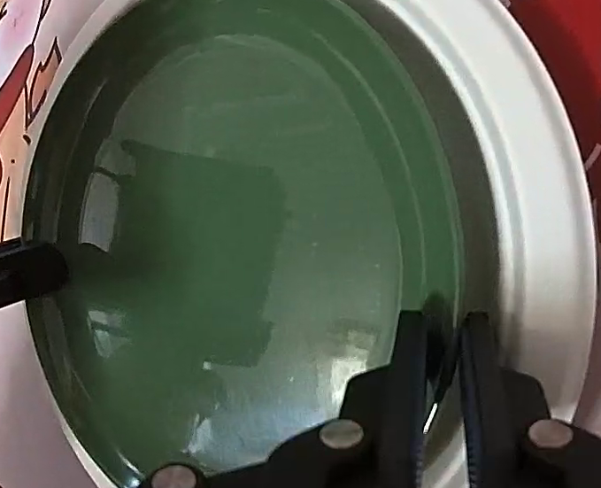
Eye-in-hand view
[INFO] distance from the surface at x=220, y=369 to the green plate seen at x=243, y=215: 0.049 metres
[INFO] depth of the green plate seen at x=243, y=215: 0.161 metres
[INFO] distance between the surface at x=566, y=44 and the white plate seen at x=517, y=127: 0.035 metres
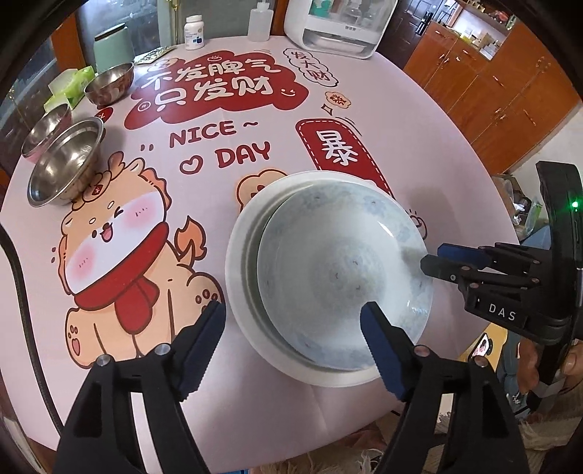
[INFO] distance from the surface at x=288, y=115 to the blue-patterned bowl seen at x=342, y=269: 0.244 metres
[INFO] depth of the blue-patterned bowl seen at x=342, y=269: 0.212 metres
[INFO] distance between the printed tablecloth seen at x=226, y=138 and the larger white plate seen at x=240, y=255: 0.170 metres
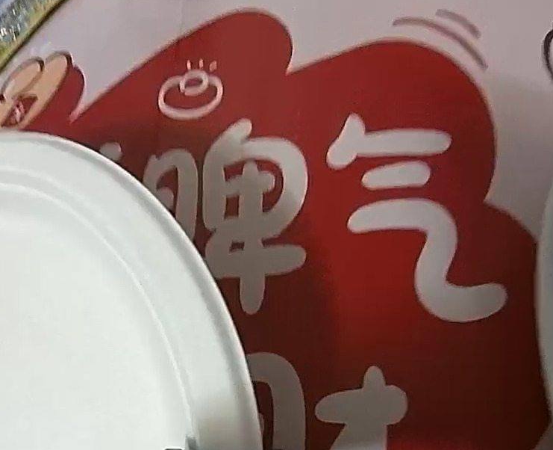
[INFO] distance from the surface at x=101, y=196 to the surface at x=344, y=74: 0.122 metres
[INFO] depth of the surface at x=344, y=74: 0.196 metres
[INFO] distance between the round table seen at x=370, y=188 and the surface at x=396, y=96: 0.047 metres
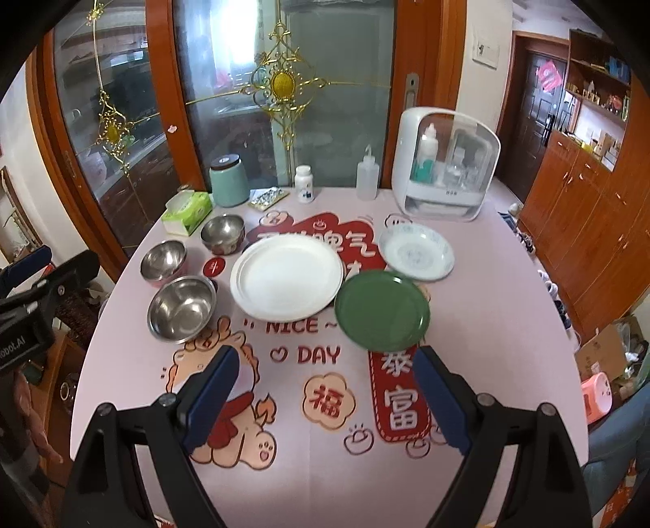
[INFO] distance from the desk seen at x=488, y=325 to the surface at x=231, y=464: 0.528 metres
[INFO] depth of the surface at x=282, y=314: 0.450 metres
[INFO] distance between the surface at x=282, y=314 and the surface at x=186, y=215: 0.399 metres
